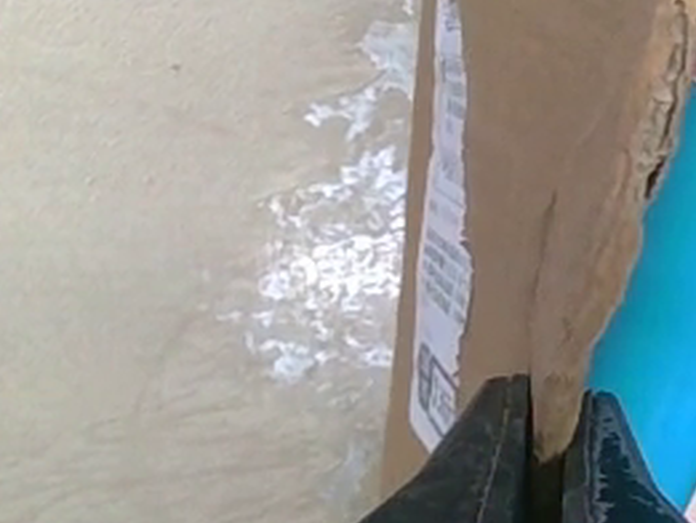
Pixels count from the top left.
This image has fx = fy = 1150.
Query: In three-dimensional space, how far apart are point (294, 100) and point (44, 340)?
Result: 9.6cm
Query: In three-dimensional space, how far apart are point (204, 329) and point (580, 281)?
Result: 21.1cm
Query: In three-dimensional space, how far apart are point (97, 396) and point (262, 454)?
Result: 4.7cm
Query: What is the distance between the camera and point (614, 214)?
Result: 11.9cm
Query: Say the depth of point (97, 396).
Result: 33.7cm
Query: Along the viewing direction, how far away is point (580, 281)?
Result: 12.4cm
